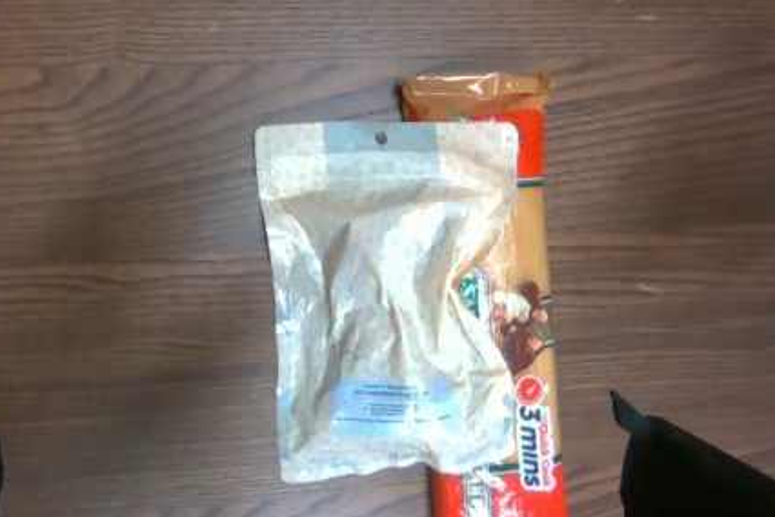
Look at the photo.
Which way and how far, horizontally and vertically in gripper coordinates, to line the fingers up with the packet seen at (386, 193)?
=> right by 2.1 inches and down by 2.6 inches
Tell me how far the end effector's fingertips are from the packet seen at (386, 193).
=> around 11.5 inches
